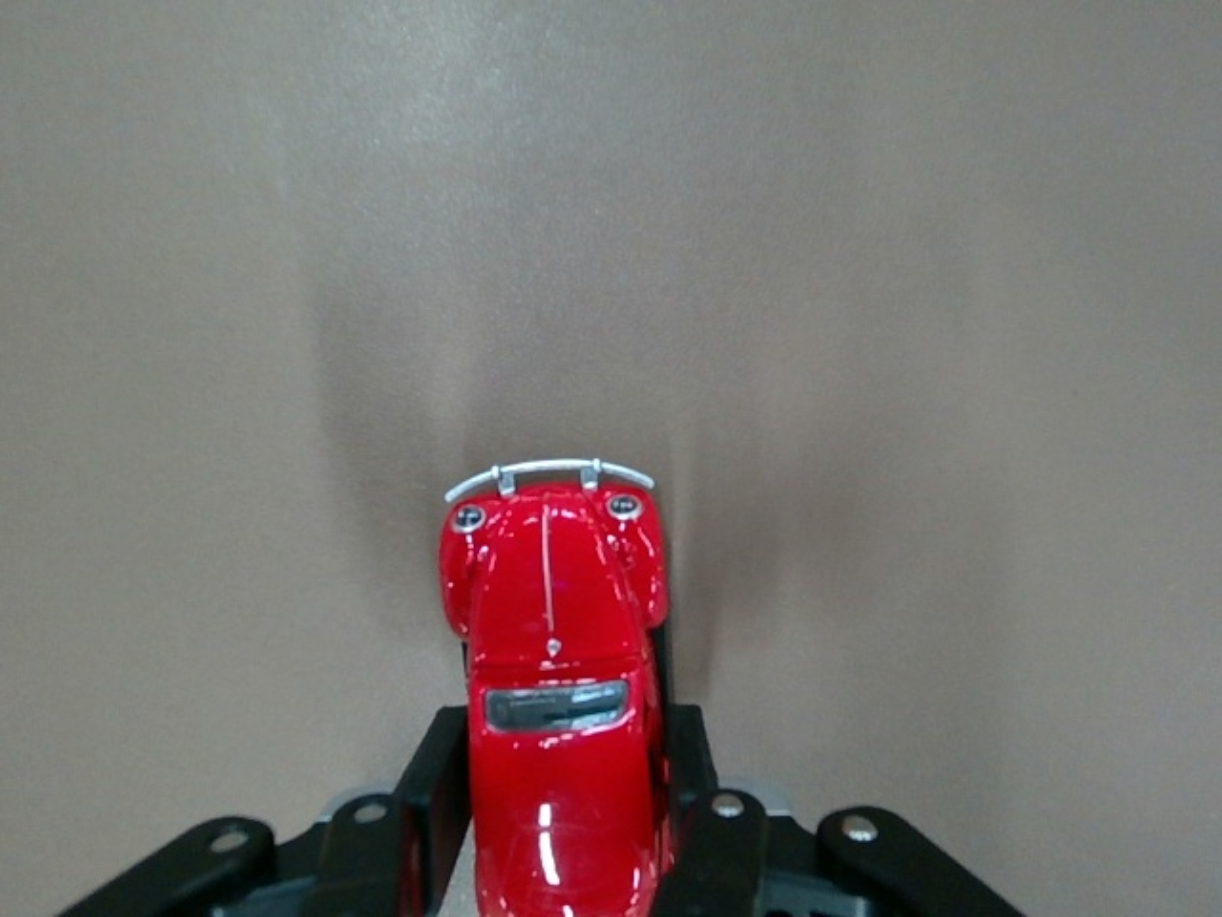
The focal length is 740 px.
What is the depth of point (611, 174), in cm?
15.4
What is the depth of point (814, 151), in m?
0.155
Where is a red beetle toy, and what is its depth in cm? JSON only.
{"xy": [554, 572], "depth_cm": 13.9}
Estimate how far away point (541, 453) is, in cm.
16.1
